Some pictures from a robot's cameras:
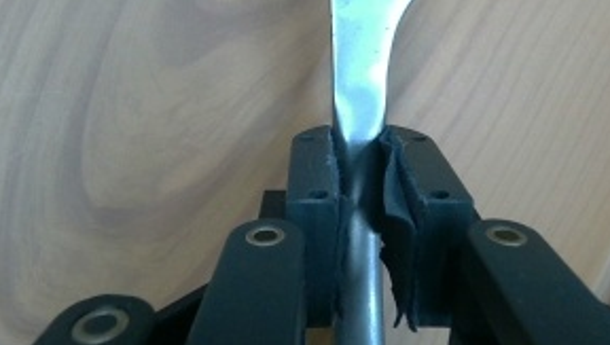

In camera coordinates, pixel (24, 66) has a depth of 11.0 cm.
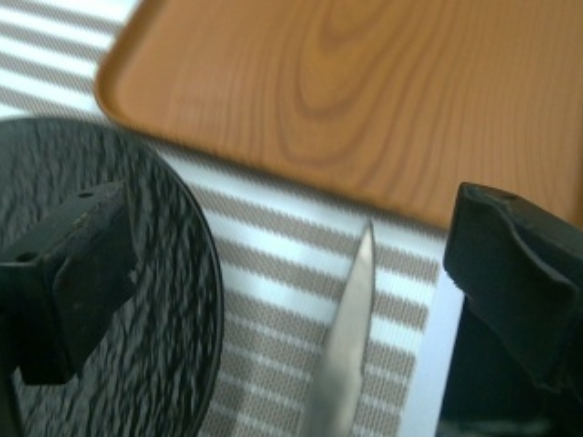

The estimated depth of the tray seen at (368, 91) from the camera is 22.5 cm.
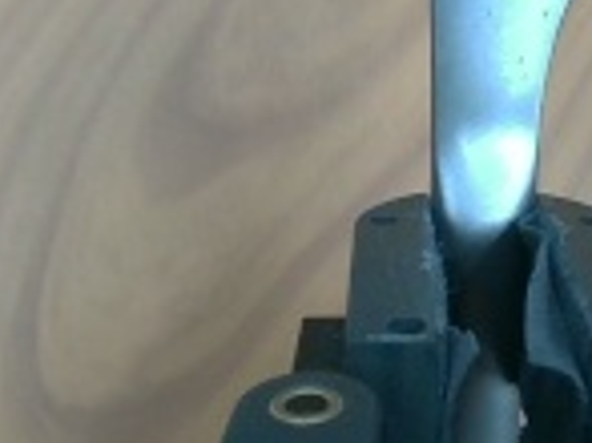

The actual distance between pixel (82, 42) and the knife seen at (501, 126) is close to 8.8 cm.
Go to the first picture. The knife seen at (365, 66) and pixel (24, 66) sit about 7.9 cm from each other.
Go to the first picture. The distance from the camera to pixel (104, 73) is 11.3 cm.
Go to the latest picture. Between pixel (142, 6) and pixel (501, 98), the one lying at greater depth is pixel (142, 6).
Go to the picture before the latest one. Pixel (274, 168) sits 20.5 cm from the camera.
